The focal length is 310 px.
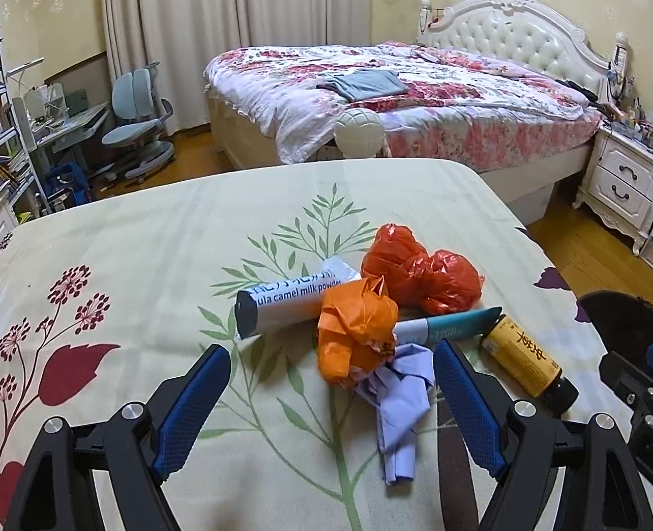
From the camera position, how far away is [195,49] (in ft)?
6.401

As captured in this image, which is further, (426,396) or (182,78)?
(182,78)

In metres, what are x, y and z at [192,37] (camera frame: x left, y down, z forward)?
(1.097, -1.853, 1.872)

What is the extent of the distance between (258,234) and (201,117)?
8.833ft

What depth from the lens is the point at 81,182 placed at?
137.5cm

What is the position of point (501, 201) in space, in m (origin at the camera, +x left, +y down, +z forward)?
(-0.189, -0.069, 0.296)

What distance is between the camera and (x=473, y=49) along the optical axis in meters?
1.828

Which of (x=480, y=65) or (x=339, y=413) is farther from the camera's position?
(x=480, y=65)

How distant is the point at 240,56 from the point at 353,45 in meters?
1.679

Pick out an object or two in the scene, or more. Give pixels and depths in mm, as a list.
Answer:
- bench (123, 249): 254 mm

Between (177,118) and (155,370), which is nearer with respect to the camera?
(155,370)

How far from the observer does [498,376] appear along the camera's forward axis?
0.499ft

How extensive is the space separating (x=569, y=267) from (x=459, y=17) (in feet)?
7.097

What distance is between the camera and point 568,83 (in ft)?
3.995

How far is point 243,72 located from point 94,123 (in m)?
1.252

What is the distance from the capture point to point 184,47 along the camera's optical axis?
1.895 metres

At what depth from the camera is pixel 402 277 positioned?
0.173 metres

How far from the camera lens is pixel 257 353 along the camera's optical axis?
172 mm
